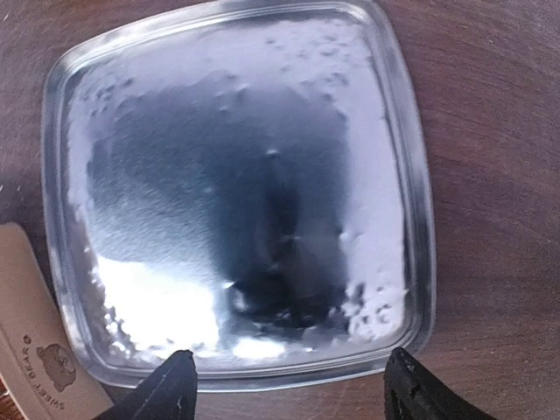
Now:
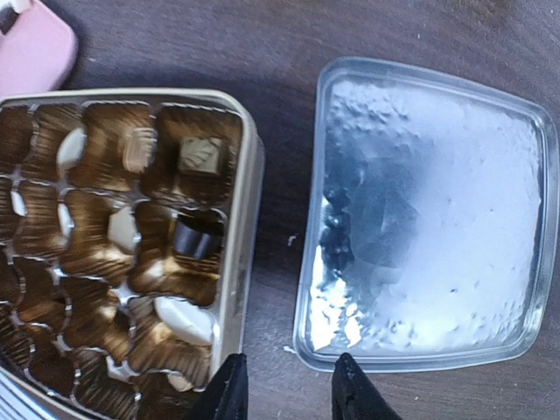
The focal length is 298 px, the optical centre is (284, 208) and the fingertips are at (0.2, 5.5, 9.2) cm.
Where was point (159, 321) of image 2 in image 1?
out of view
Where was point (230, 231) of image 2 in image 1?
out of view
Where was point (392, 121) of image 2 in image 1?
[114, 92]
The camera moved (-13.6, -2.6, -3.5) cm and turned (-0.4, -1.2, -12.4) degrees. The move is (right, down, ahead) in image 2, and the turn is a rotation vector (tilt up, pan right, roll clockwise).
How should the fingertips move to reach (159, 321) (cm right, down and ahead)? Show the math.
Same point in image 1: out of view, so can't triangulate
Estimated depth ≈ 14.6 cm
Right of the camera ≈ -6.9 cm
Down from the camera ≈ 6.2 cm
Offset = (right, down, depth) − fingertips = (-6.9, 6.2, 14.6) − (0.2, 5.5, 9.2) = (-7.1, 0.7, 5.4) cm
Would the fingertips close on that exact spot? no
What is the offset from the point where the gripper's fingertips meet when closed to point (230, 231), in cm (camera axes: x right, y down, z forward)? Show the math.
Same point in image 1: out of view, so can't triangulate
Estimated depth ≈ 11.1 cm
Right of the camera = (x − centre x) × depth / focal length = (230 − 284) × 11.1 / 298 = -2.0 cm
Down from the camera = (y − centre y) × depth / focal length = (231 − 208) × 11.1 / 298 = 0.9 cm
Offset = (right, down, depth) − fingertips = (-2.0, 0.9, 11.1) − (0.2, 5.5, 9.2) = (-2.2, -4.6, 1.9) cm
Would the fingertips close on that exact spot? no
